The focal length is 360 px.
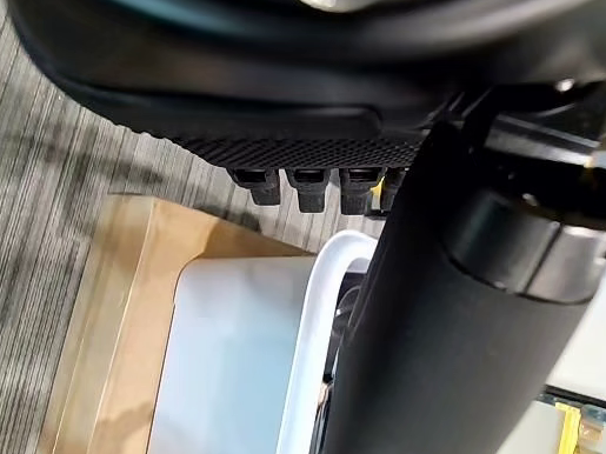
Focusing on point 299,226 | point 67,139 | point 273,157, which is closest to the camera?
point 273,157

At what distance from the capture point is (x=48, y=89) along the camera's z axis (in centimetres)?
57.1

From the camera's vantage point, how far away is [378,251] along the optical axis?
81 mm

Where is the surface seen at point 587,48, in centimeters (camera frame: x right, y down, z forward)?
(3.6, -2.3, 4.3)

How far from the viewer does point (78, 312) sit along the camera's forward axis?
0.61 m

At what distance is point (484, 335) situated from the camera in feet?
0.22

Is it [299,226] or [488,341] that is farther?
[299,226]

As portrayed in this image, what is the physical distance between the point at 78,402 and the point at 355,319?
629 mm

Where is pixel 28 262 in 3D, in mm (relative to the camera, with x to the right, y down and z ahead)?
(-403, 54, 573)

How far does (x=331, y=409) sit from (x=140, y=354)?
0.51 m

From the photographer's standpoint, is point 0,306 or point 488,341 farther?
point 0,306

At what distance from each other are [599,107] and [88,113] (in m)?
0.69

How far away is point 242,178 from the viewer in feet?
0.47

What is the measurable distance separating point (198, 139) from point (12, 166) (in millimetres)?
603

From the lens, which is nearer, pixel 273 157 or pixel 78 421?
pixel 273 157

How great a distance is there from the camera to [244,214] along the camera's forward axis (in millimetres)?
838

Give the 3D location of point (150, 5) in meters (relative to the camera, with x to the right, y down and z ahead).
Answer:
(-0.020, -0.029, 0.051)

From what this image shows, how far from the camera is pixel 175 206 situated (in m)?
0.55

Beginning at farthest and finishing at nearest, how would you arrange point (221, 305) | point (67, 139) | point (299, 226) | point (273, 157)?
1. point (299, 226)
2. point (67, 139)
3. point (221, 305)
4. point (273, 157)

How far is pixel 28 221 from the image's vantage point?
569 millimetres

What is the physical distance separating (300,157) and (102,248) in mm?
600

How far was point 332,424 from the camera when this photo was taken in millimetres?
103

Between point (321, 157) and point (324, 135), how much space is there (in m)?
0.02
